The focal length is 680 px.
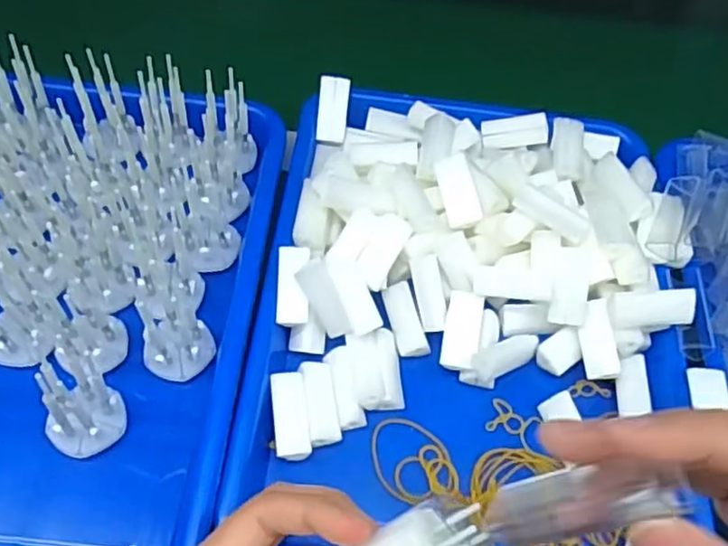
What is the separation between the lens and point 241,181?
1.468 ft

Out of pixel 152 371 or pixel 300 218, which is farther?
pixel 300 218

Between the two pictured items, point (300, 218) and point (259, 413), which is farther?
point (300, 218)

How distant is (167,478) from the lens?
361mm

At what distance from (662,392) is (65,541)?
330 millimetres

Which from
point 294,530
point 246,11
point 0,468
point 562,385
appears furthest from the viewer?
point 246,11

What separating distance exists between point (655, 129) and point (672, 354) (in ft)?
4.170

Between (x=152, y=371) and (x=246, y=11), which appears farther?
(x=246, y=11)

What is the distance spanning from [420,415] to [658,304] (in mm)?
152

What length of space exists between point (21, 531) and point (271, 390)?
0.141 m

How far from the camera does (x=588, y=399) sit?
401mm

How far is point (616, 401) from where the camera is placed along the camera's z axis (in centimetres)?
39.5

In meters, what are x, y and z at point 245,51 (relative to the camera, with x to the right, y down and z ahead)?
(-0.176, -0.330, 1.003)

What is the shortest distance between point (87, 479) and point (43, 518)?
2.6 centimetres

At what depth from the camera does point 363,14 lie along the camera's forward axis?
4.137ft

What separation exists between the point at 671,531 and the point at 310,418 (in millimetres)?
223

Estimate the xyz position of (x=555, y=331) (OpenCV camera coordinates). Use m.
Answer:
(0.116, 0.035, 0.408)

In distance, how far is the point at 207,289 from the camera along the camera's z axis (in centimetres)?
41.5

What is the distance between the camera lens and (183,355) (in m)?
0.381

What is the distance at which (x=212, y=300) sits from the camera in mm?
414

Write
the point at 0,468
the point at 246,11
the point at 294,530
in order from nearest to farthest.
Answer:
the point at 294,530, the point at 0,468, the point at 246,11

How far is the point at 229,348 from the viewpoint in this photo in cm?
37.6

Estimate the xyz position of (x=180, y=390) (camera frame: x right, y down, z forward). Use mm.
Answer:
(-104, 66, 382)
